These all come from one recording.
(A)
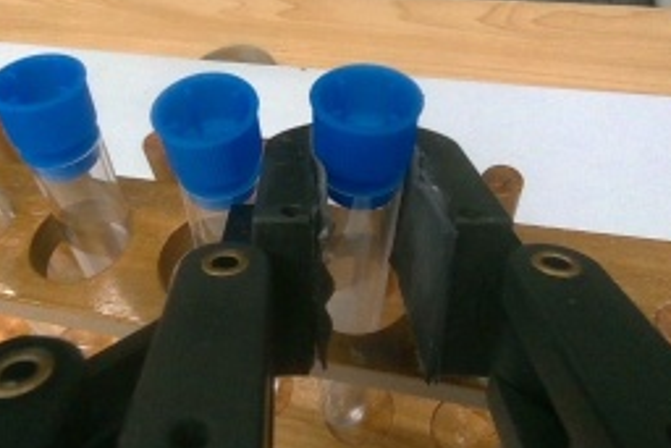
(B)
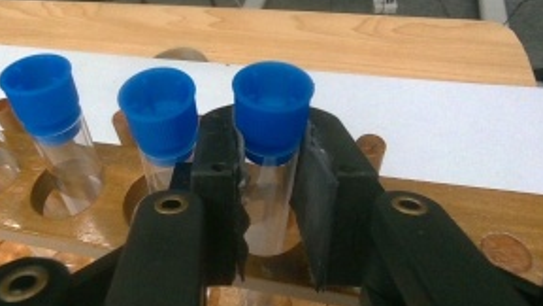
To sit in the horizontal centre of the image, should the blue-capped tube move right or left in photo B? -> right
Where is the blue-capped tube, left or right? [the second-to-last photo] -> left
